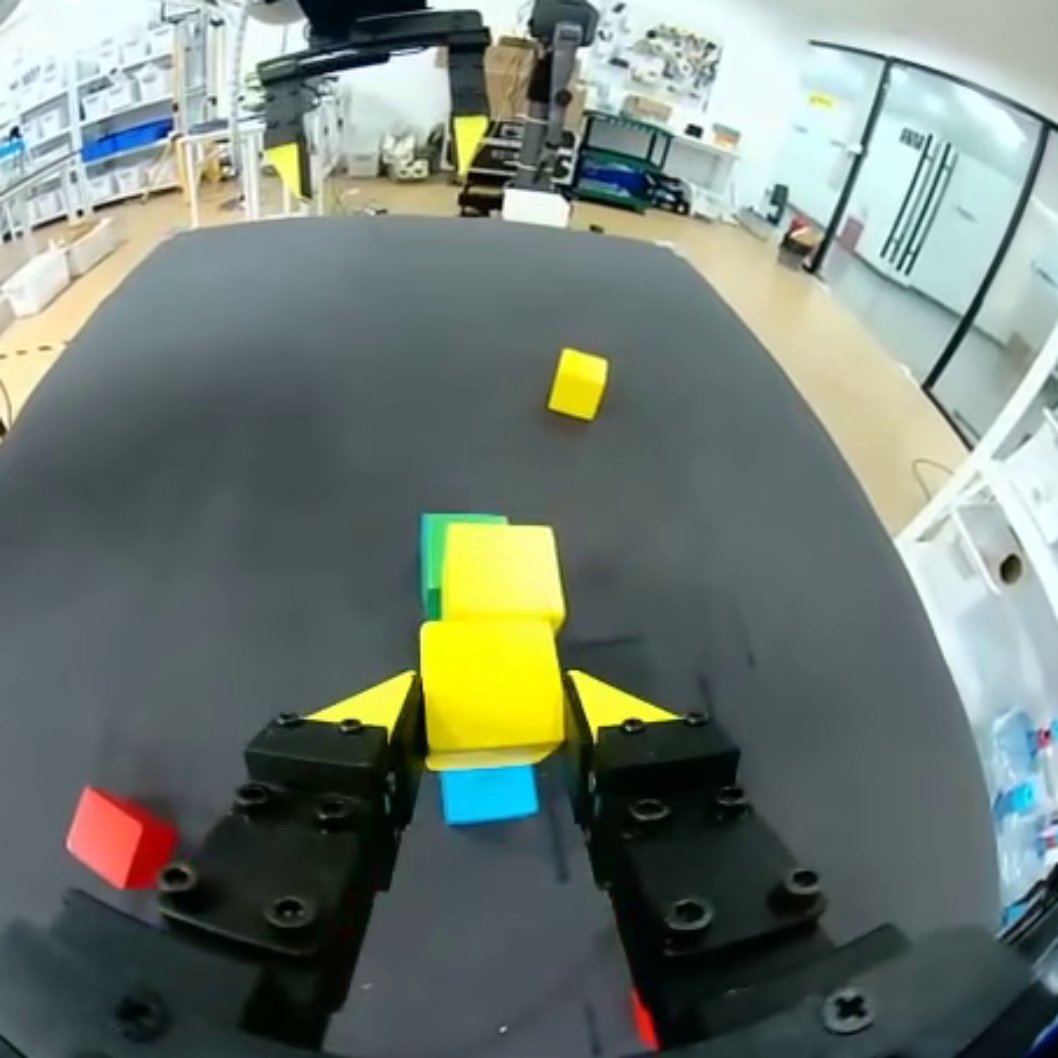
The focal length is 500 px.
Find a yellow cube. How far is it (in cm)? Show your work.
Location: (580, 377)
Endpoints: (572, 414), (587, 352)
Size in pixels = sqrt((587 - 572)**2 + (414 - 352)**2) = 64 px
Actual size ~ 4.1 cm
Distance from the camera = focal length * actual size / size in pixels = 500 * 4.1 / 64 = 32.0 cm
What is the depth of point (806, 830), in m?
0.16
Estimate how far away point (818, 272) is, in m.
3.38
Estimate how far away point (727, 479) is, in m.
0.30
